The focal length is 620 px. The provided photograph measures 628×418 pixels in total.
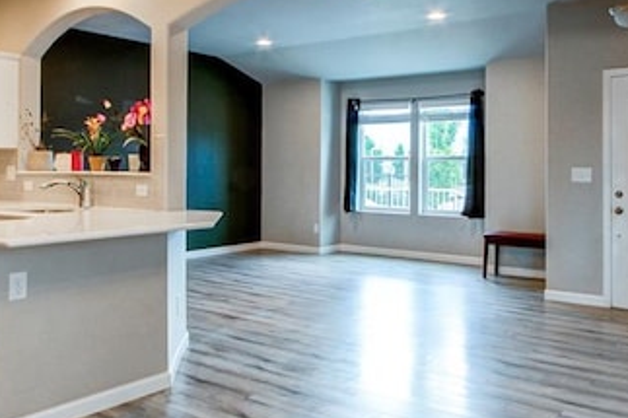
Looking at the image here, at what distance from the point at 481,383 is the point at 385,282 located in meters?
3.23

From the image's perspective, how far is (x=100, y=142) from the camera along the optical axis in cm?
489

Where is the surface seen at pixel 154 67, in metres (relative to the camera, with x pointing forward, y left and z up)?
(4.23, 1.07, 0.97)

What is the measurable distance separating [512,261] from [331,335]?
339cm

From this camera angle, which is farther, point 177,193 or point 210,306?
point 210,306

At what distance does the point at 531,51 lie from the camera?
705cm

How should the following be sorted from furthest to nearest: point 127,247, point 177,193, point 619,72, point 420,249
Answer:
point 420,249, point 619,72, point 177,193, point 127,247

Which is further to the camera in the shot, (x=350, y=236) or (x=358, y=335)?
(x=350, y=236)

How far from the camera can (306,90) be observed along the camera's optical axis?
914cm

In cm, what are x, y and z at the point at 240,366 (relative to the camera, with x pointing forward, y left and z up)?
(396, 45, -98)

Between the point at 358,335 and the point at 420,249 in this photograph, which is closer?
the point at 358,335

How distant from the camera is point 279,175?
9534mm

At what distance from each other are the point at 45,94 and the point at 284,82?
3.62 metres

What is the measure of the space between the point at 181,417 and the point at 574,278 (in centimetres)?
394

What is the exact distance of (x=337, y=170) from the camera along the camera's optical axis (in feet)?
30.8

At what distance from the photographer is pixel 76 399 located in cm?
324

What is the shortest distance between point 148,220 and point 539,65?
5.39 metres

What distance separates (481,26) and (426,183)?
271 centimetres

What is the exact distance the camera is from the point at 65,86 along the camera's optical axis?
6959 millimetres

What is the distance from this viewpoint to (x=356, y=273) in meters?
7.44

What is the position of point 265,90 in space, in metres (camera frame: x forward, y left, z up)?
(9.61, 0.74, 1.86)

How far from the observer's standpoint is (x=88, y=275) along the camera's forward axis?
328 centimetres

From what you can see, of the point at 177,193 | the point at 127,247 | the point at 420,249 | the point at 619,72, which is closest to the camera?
the point at 127,247
